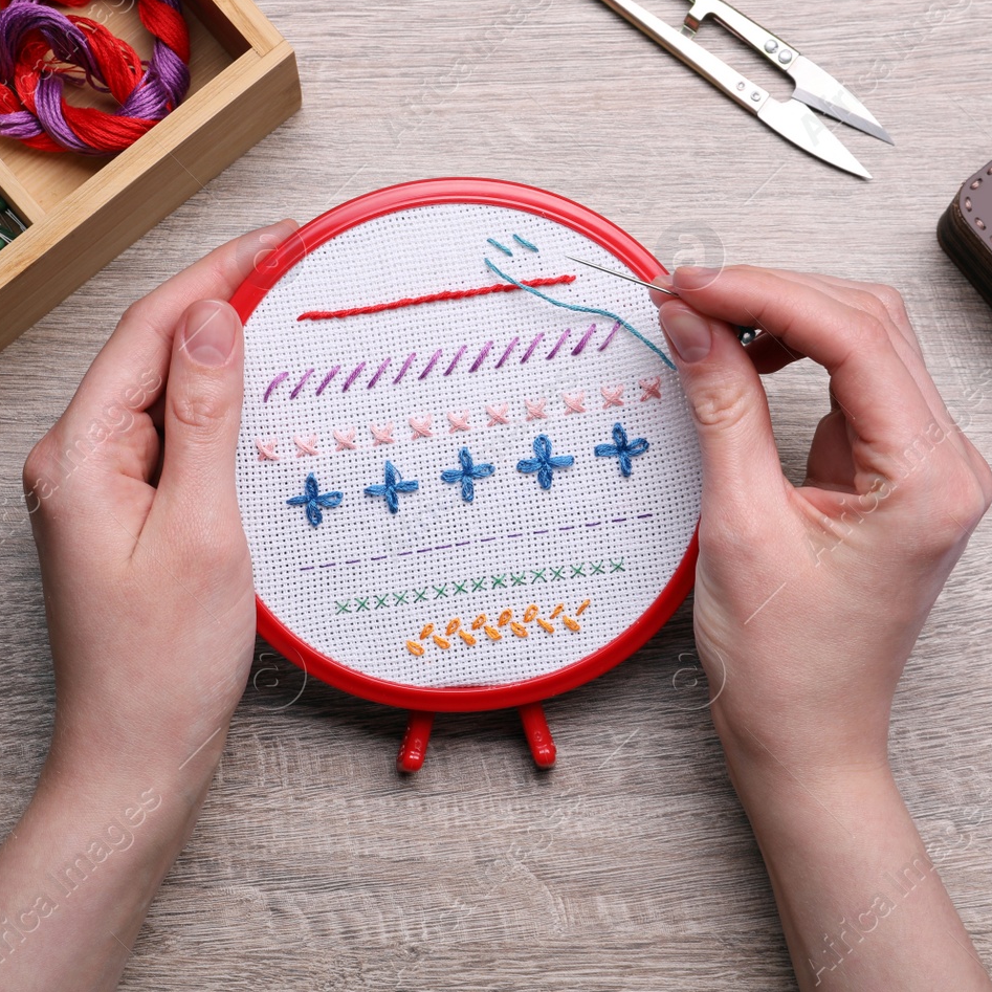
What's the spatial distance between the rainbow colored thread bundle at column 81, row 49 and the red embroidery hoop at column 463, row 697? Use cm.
The distance separating the rainbow colored thread bundle at column 81, row 49 and the red embroidery hoop at column 463, row 697 is roughly 20.9 centimeters.
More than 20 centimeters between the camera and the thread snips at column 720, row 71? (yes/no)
Yes
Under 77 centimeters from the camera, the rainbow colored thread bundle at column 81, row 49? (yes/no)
Yes
